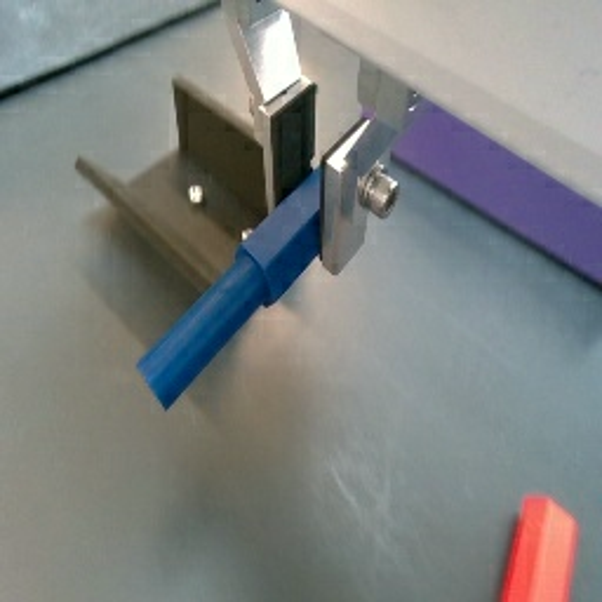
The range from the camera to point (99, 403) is 190 millimeters.
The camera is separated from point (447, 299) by 249 millimeters.
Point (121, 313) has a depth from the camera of 218 millimeters.
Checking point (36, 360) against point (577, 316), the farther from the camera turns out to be point (577, 316).
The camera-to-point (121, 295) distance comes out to 225 millimeters.
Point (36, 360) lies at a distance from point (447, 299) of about 252 millimeters.
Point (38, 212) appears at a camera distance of 252 millimeters.
